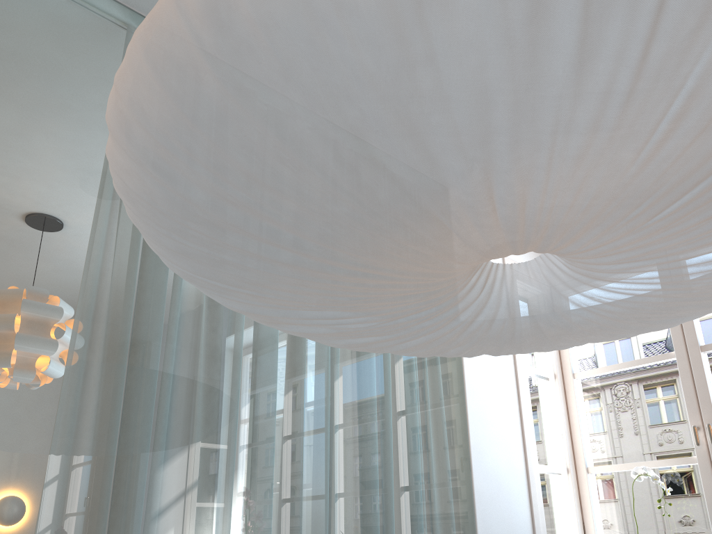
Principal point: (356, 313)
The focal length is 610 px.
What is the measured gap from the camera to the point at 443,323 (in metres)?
1.29

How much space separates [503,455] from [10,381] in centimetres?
218

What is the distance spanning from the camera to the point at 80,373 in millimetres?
1696

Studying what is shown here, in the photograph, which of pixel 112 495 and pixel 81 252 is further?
pixel 81 252

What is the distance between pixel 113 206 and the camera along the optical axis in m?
1.90

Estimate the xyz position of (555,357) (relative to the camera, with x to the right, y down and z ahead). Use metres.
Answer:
(1.16, 0.26, 3.58)

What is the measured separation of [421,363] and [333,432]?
0.63 metres

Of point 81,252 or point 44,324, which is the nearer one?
point 44,324

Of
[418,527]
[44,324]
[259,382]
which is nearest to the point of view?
[44,324]

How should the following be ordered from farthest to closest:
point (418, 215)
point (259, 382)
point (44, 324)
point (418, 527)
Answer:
point (418, 527), point (259, 382), point (44, 324), point (418, 215)

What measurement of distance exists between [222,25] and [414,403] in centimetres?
210

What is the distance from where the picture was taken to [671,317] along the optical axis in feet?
4.27

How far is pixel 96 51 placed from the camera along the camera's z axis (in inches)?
79.1

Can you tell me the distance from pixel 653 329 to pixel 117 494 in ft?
4.70

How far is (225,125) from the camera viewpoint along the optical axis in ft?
2.55

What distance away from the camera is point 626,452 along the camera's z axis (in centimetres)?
5863

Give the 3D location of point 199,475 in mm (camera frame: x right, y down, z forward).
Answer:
(-474, 492, 1858)

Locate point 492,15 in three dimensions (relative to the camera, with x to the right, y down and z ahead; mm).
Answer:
(136, -295, 610)

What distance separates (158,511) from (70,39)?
58.6 inches

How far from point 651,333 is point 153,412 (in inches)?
2517

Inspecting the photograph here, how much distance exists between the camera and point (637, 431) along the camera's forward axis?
2296 inches

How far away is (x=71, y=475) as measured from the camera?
1610 mm
